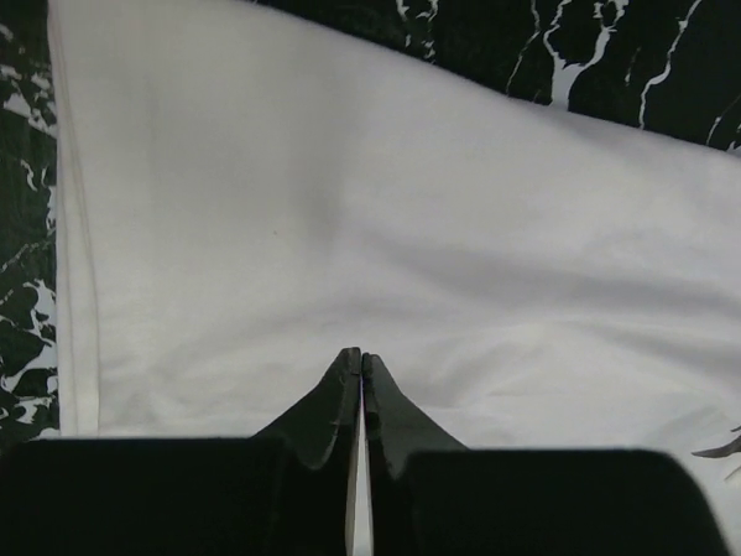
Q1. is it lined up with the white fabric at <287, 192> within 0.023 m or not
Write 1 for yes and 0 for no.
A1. 0

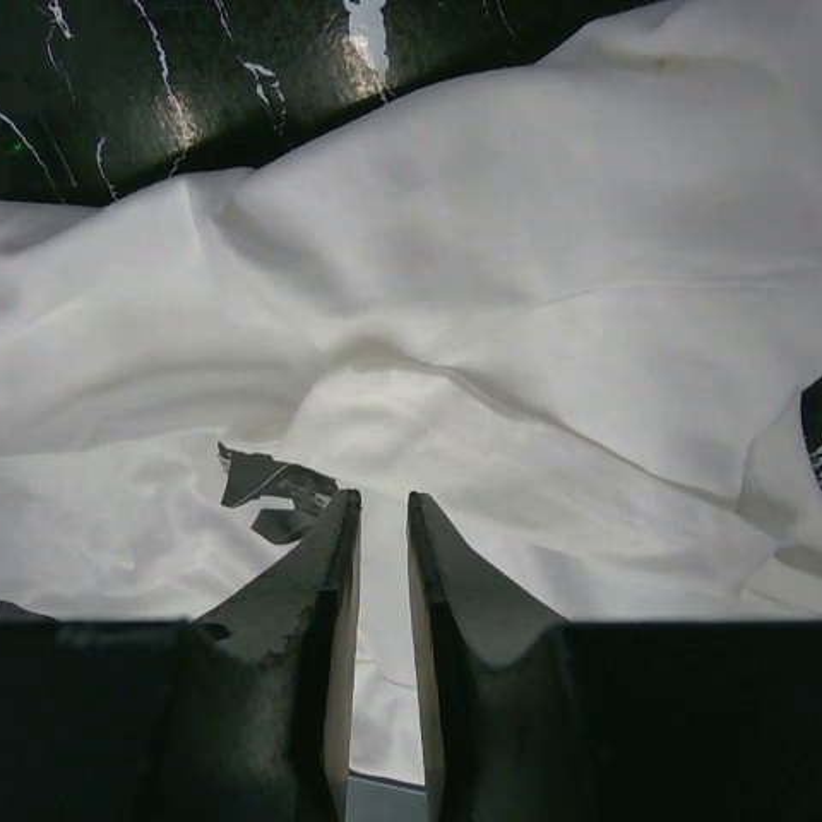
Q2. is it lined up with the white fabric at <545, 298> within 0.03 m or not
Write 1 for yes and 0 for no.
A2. 0

